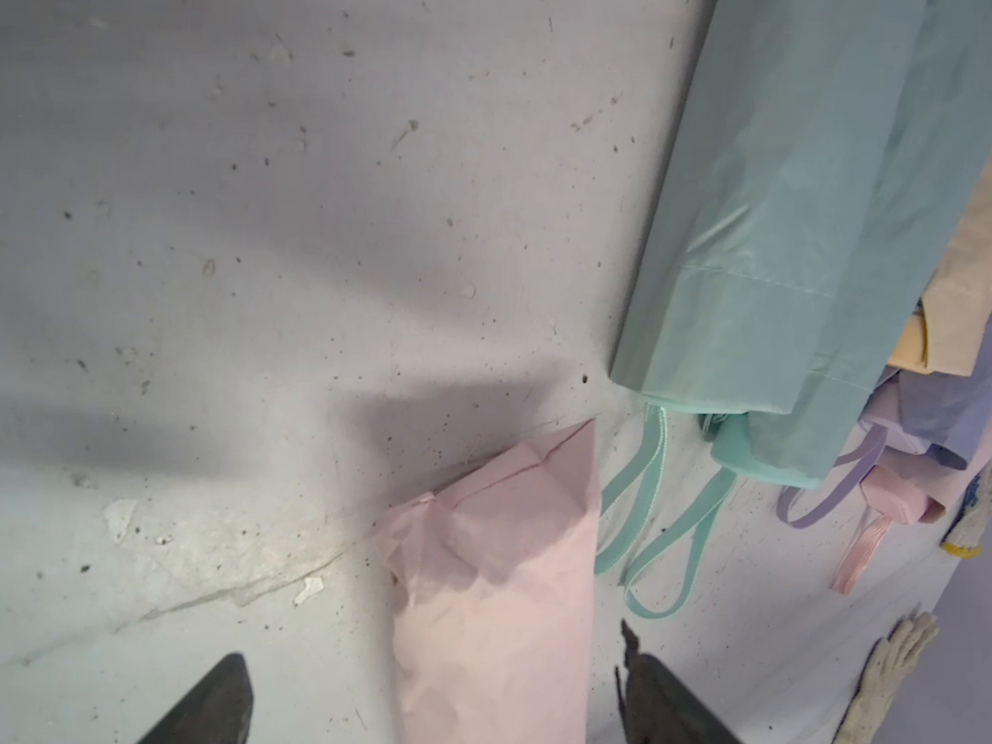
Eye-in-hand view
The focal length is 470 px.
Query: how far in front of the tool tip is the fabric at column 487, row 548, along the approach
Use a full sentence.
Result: The fingertips would draw even with the fabric at column 487, row 548 after a forward move of 1.2 inches.
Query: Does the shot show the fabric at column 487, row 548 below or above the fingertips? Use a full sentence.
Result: The fabric at column 487, row 548 appears above the fingertips in the shot.
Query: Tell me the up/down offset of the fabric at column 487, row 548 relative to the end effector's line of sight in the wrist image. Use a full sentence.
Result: The gripper's vertical error to the fabric at column 487, row 548, expressed in its own frame, is 0.2 inches up.
